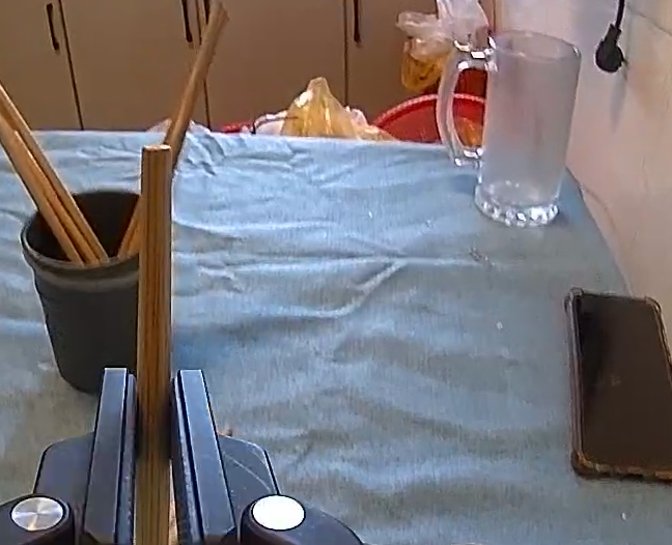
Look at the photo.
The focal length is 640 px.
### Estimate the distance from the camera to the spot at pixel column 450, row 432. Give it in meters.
I'd say 0.363 meters.

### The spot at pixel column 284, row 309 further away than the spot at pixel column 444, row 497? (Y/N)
Y

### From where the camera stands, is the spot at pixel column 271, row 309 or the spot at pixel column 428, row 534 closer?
The spot at pixel column 428, row 534 is nearer the lens.

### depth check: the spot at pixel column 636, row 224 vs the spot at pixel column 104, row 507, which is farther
The spot at pixel column 636, row 224 sits farther back.

